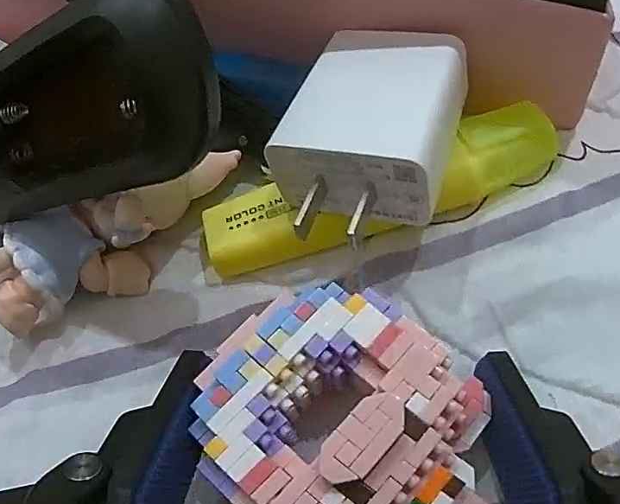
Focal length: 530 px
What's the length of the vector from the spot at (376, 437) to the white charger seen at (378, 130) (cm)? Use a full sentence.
Measured point to point, the spot at (376, 437) and the white charger seen at (378, 130) are 6.5 cm apart.

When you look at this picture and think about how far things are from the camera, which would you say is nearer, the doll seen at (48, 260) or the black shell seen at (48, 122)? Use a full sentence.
In the comparison between the doll seen at (48, 260) and the black shell seen at (48, 122), the closer to the camera is the black shell.

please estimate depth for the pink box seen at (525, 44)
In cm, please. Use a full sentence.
The pink box seen at (525, 44) sits 12.9 cm from the camera.

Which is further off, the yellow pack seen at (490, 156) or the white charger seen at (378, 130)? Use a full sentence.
Of the yellow pack seen at (490, 156) and the white charger seen at (378, 130), the camera is farther from the yellow pack.

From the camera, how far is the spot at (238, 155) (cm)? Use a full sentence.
Looking through the camera, the spot at (238, 155) is about 15.3 cm away.

